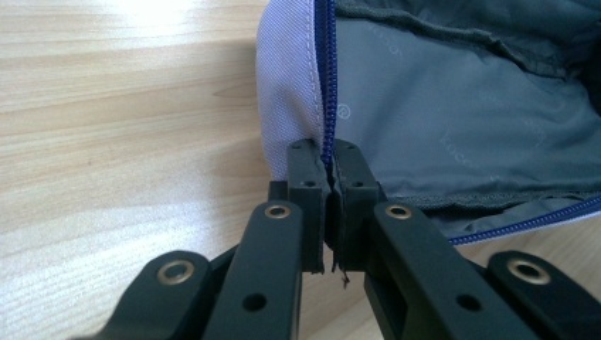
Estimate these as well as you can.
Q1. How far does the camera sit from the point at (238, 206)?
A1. Approximately 178 millimeters.

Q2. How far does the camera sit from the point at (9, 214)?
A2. Approximately 139 millimeters.

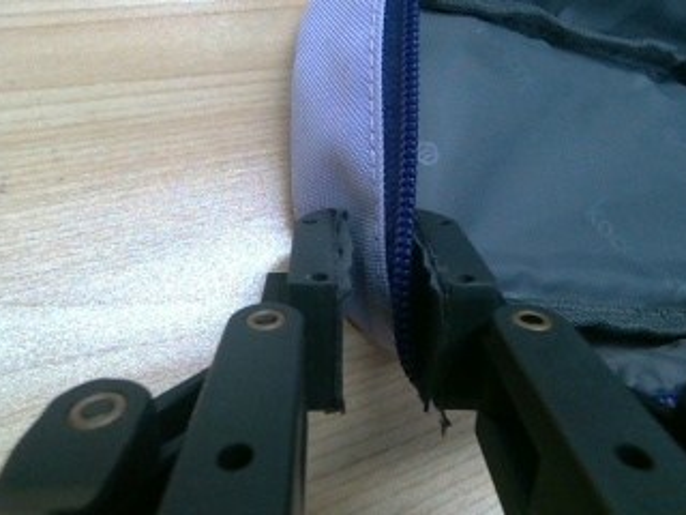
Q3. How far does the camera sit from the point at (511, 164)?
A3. Approximately 129 millimeters.

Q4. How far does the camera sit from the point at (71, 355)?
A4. Approximately 91 millimeters.

